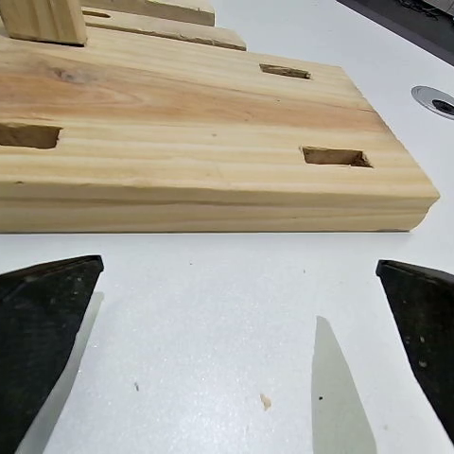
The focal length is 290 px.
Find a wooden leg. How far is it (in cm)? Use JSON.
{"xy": [50, 21], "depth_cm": 14.3}
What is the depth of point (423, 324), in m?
0.075
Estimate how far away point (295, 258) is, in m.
0.133
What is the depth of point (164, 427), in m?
0.086
